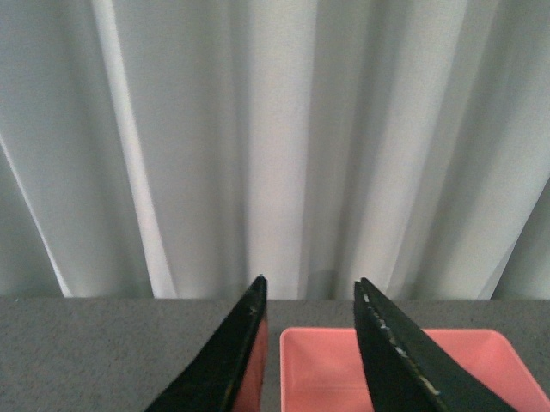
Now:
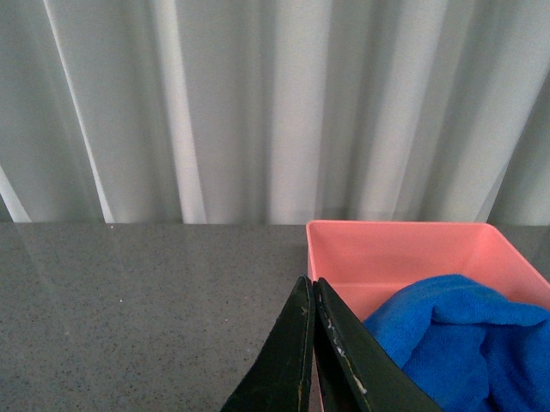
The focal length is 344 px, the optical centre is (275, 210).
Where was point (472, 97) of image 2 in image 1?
[475, 168]
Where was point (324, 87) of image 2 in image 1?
[305, 161]
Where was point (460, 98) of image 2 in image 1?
[461, 167]
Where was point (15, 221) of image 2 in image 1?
out of view
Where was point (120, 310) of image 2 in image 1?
out of view
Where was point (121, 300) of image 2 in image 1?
out of view
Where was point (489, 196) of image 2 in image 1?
[494, 272]
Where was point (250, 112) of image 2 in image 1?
[223, 181]
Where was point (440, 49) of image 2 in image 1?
[439, 121]
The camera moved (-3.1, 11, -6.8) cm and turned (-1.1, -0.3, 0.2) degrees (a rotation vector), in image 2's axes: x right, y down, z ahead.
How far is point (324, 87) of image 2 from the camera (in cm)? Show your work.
Match in image 1: (305, 161)
Lens distortion: small
With the camera's turn undone = (305, 161) rotated by (1.1, 0.3, -0.2) degrees = (307, 154)
Disparity in y = 154 − 87 = 67 px
Pixels from centre = 154 − 210 = -56 px
Depth = (focal length × move down − pixels from centre × move ahead) ÷ disparity = (344 × 11 − (-56) × (-6.8)) ÷ 67 = (3784 − 380.8) ÷ 67 = 3403.2 ÷ 67 = 50.8 cm
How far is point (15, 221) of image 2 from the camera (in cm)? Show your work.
Match in image 1: out of view, so can't triangulate
Depth by eye ≈ 61.9 cm
